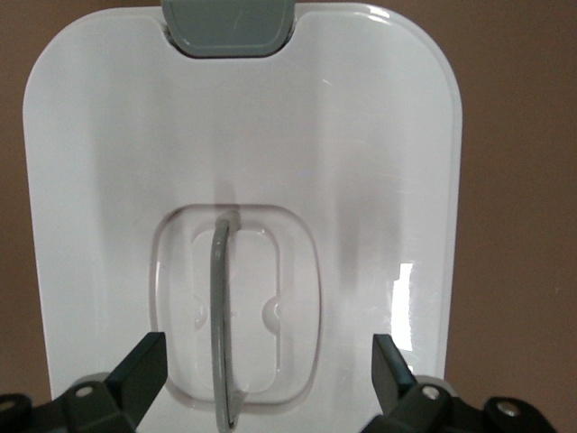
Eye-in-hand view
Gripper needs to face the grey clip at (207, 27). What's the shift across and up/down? 30mm left, 154mm up
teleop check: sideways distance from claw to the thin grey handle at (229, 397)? 25mm left
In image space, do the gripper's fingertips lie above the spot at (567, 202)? no
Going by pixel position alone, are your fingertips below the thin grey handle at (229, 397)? no
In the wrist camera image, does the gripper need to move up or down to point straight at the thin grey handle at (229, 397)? down
